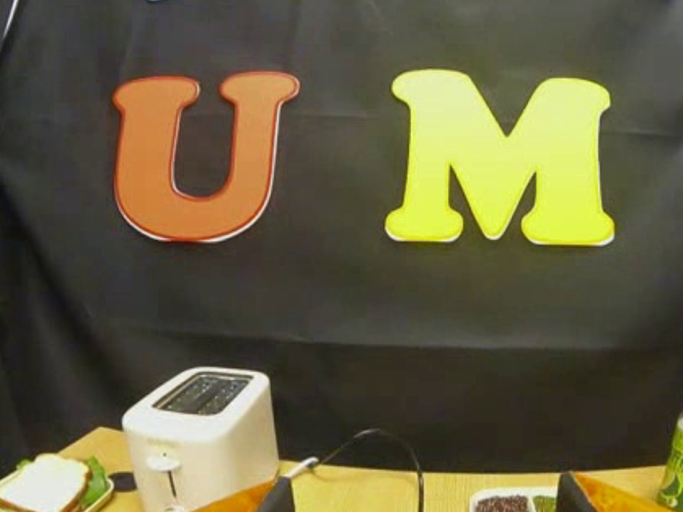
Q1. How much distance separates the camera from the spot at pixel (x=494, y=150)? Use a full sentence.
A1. The camera is separated from the spot at pixel (x=494, y=150) by 72.8 cm.

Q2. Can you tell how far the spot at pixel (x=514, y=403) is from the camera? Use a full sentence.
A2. The spot at pixel (x=514, y=403) lies at roughly 71.6 cm from the camera.

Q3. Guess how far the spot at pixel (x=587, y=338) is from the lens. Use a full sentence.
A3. The camera depth at the spot at pixel (x=587, y=338) is 69.2 cm.

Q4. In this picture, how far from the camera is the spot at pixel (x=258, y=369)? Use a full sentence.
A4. In camera coordinates, the spot at pixel (x=258, y=369) has a depth of 77.6 cm.

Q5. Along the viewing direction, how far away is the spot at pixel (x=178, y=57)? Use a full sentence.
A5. Measured from the camera, the spot at pixel (x=178, y=57) is 77.1 cm away.

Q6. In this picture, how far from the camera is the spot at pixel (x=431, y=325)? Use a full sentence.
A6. The camera sees the spot at pixel (x=431, y=325) at a depth of 74.3 cm.

